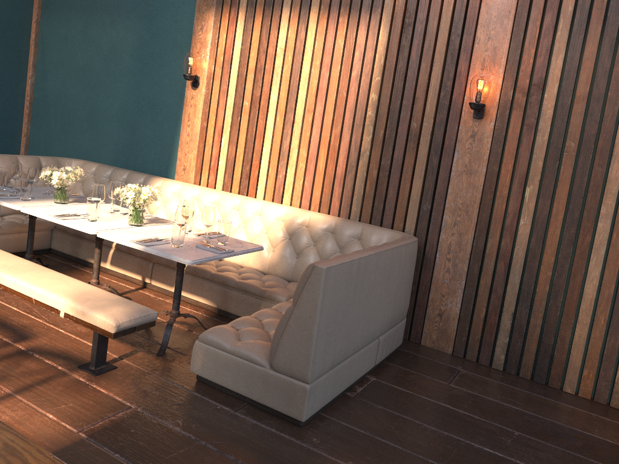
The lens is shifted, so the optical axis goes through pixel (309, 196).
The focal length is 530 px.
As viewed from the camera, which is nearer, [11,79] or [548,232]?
[548,232]

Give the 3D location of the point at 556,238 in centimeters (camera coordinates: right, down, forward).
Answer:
(171, 29, 370)

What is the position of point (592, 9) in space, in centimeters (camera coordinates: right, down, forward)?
(191, -126, 362)

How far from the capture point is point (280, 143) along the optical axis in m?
4.79

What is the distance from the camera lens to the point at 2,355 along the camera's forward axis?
9.93 feet

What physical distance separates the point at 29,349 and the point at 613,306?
3.70 meters

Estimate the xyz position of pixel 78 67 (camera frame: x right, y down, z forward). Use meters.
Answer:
(-2.66, -1.48, 6.16)

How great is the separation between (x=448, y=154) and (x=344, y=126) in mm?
912

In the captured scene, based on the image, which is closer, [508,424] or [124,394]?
[124,394]

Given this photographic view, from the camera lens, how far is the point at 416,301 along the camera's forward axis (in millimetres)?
4265

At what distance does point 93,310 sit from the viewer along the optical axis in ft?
9.37

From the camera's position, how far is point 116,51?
5.85 m

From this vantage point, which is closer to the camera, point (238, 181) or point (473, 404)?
point (473, 404)

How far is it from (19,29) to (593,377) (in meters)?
6.84

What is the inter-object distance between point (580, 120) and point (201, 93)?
10.9ft

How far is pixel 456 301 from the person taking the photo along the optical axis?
4.06 m

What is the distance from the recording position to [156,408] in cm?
272

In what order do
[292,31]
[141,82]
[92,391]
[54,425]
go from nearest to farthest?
[54,425], [92,391], [292,31], [141,82]

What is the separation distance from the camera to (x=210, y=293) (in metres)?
4.19

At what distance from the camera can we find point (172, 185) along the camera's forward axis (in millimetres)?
5161

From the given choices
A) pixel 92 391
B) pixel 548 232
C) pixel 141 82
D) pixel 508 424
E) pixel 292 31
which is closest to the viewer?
pixel 92 391

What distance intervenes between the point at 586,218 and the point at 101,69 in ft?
16.6

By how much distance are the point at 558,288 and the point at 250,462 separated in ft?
8.02
